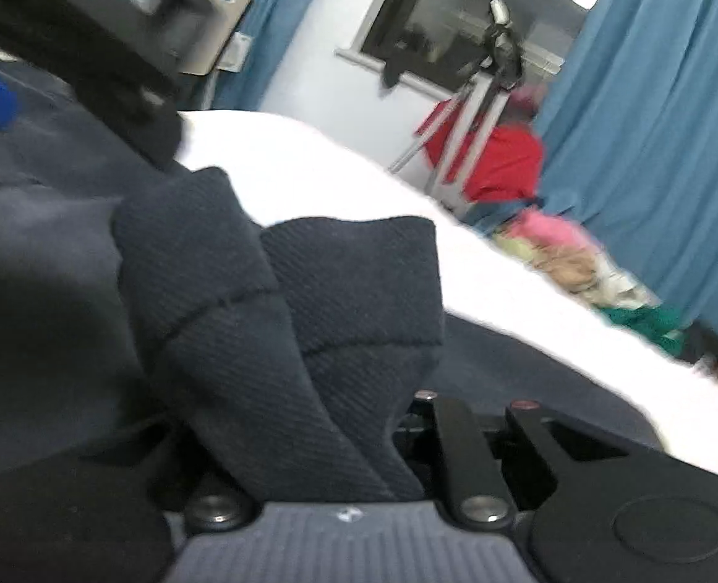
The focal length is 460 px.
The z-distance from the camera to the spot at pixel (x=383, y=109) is 191 centimetres.
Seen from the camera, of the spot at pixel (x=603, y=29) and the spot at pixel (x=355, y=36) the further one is the spot at pixel (x=355, y=36).
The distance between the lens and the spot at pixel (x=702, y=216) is 136 centimetres.
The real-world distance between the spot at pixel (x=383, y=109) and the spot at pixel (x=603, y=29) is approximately 101 centimetres.
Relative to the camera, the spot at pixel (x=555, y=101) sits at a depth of 148 centimetres.
